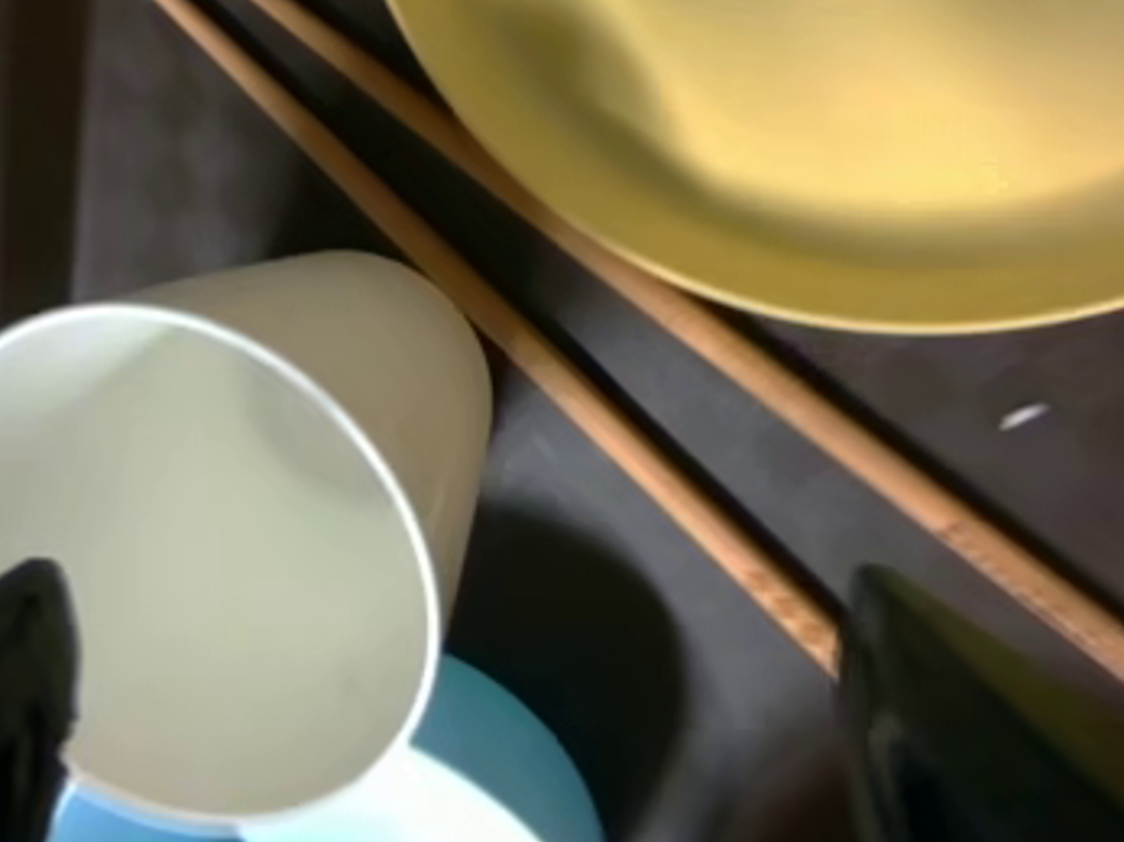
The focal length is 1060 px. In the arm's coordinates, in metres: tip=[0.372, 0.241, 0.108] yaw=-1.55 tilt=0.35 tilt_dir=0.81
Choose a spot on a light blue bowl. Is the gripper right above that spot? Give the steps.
Light blue bowl: pixel (487, 739)
Going straight down, the gripper lands at: (592, 346)
Gap right in the image: about -0.014 m
Gap up in the image: about -0.070 m
Image right, in the arm's axes = (cos(yaw), sin(yaw)) = (cos(-1.55), sin(-1.55)) = (0.021, -1.000)
Image up, in the arm's axes = (-sin(yaw), cos(yaw)) = (1.000, 0.021)
Move = gap right * image right + gap up * image up = -0.014 * (0.021, -1.000) + (-0.070) * (1.000, 0.021) = (-0.070, 0.013) m
New position = tip + move = (0.372, 0.241) + (-0.070, 0.013) = (0.302, 0.254) m
Distance to move = sqrt((-0.070)^2 + 0.013^2) = 0.071 m
Lined up (within 0.02 m)? 0.071 >= 0.02, so no
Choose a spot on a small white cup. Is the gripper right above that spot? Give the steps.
Small white cup: pixel (205, 438)
Going straight down, the gripper lands at: (592, 346)
Gap right in the image: about -0.071 m
Gap up in the image: about -0.018 m
Image right, in the arm's axes = (cos(yaw), sin(yaw)) = (cos(-1.55), sin(-1.55)) = (0.021, -1.000)
Image up, in the arm's axes = (-sin(yaw), cos(yaw)) = (1.000, 0.021)
Move = gap right * image right + gap up * image up = -0.071 * (0.021, -1.000) + (-0.018) * (1.000, 0.021) = (-0.019, 0.071) m
New position = tip + move = (0.372, 0.241) + (-0.019, 0.071) = (0.353, 0.312) m
Distance to move = sqrt((-0.019)^2 + 0.071^2) = 0.073 m
Lined up (within 0.02 m)? 0.073 >= 0.02, so no
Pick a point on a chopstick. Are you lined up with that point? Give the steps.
Chopstick: pixel (1119, 649)
Going straight down, the gripper lands at: (592, 346)
Gap right in the image: about 0.096 m
Gap up in the image: about -0.050 m
Image right, in the arm's axes = (cos(yaw), sin(yaw)) = (cos(-1.55), sin(-1.55)) = (0.021, -1.000)
Image up, in the arm's axes = (-sin(yaw), cos(yaw)) = (1.000, 0.021)
Move = gap right * image right + gap up * image up = 0.096 * (0.021, -1.000) + (-0.050) * (1.000, 0.021) = (-0.048, -0.097) m
New position = tip + move = (0.372, 0.241) + (-0.048, -0.097) = (0.324, 0.144) m
Distance to move = sqrt((-0.048)^2 + (-0.097)^2) = 0.108 m
Lined up (within 0.02 m)? 0.108 >= 0.02, so no
